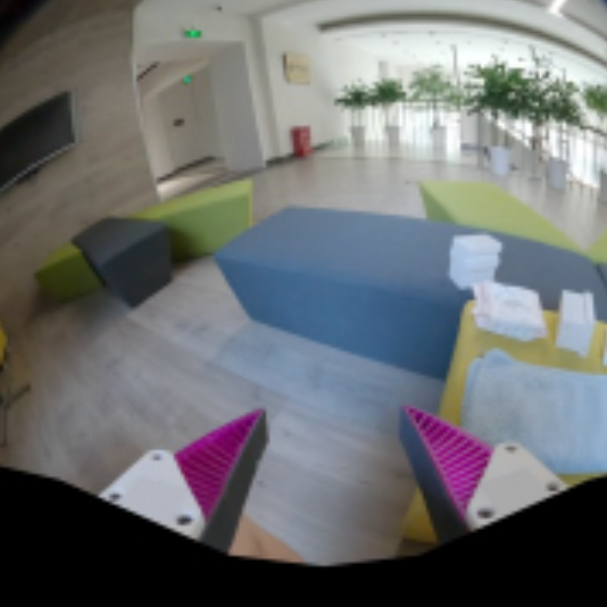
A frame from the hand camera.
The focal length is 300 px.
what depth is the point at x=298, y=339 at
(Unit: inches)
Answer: Approximately 44.9in.
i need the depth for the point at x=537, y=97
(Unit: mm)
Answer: Close to 2114mm.
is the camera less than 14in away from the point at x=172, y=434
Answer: No.
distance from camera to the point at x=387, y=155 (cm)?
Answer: Looks like 455.0cm.
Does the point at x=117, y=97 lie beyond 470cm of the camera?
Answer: No.
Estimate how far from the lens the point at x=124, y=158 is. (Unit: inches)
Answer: Close to 95.7in.
